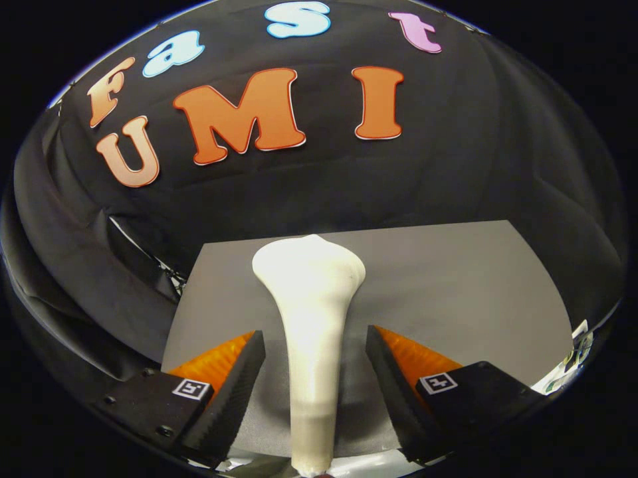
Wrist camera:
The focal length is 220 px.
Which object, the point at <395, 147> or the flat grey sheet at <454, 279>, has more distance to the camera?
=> point at <395, 147>
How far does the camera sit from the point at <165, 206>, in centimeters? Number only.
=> 74.6
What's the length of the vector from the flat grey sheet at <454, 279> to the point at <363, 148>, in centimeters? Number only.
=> 60.5
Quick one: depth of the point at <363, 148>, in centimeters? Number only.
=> 68.7
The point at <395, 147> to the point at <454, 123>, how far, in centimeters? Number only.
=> 30.0
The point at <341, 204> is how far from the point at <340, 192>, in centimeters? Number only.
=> 6.5
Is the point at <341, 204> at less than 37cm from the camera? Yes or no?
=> no
